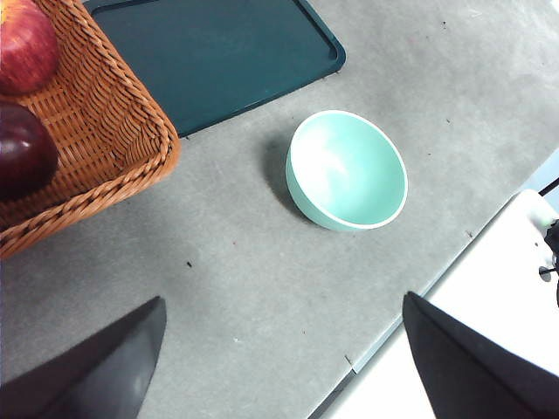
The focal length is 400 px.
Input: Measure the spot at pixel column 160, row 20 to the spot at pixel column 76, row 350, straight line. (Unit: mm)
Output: 404 millimetres.
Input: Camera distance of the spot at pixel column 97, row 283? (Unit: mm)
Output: 297 millimetres.
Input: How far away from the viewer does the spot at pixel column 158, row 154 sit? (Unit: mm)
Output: 287 millimetres.
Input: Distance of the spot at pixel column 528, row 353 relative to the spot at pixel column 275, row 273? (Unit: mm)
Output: 296 millimetres.
